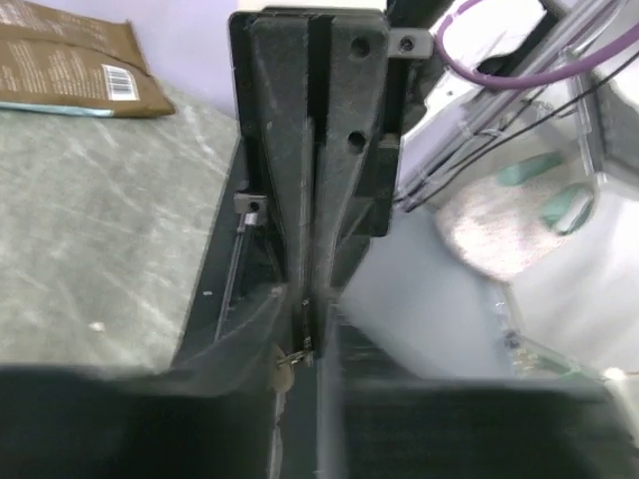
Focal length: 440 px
From where the picture was taken, the point at (112,259) is about 432mm away.
Relative to the camera, the point at (40,314) sits at a depth of 363mm.
Relative to the camera, the point at (98,26) sits at a depth of 625mm.
Between the point at (398,278) and the point at (453,242), the distance is 201mm.
By my estimate, the point at (398,278) is 690mm from the camera.
